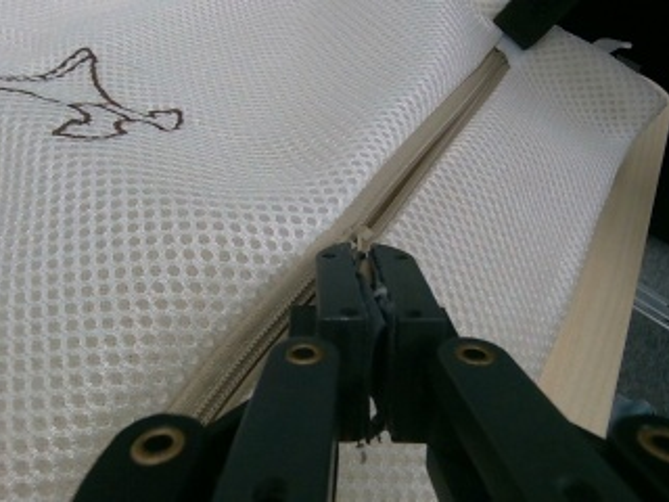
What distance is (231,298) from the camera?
0.372ft

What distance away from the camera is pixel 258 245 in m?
0.124

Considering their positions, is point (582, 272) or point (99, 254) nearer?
point (99, 254)

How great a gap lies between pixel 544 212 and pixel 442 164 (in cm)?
5.5

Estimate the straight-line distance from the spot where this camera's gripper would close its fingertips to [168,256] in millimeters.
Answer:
52

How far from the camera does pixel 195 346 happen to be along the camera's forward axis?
10.7cm

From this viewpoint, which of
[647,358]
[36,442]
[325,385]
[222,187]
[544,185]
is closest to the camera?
[325,385]

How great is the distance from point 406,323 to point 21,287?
0.097 meters

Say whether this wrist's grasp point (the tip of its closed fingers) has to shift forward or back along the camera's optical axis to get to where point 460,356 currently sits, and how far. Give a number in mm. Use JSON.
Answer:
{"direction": "back", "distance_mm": 44}

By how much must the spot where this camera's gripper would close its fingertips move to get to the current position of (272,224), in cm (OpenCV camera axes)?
(-2.4, -1.5, 1.5)

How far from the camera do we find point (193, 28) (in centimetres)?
23.8

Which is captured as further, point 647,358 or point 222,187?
point 647,358

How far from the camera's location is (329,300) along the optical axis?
84mm

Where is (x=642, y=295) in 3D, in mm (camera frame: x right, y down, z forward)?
(714, 104, 1061)

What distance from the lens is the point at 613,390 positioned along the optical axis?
0.614 feet

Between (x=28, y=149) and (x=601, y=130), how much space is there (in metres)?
0.265

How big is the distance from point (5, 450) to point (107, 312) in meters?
0.033

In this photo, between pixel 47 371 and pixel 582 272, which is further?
pixel 582 272

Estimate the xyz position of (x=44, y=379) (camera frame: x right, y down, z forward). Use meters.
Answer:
(-0.062, 0.028, 0.095)

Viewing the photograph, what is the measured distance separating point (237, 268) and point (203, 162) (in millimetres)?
67

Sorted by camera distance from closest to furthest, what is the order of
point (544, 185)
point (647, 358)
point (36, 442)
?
point (36, 442)
point (544, 185)
point (647, 358)

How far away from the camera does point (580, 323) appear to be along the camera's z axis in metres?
0.202

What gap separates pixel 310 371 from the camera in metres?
0.067

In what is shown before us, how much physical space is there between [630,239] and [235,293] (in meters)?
0.229

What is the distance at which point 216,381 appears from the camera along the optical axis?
109 mm

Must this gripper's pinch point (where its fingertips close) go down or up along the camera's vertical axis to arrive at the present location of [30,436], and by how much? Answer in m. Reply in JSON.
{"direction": "down", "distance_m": 0.030}

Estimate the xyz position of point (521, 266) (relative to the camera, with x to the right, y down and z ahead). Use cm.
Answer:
(7.8, 0.7, 19.1)
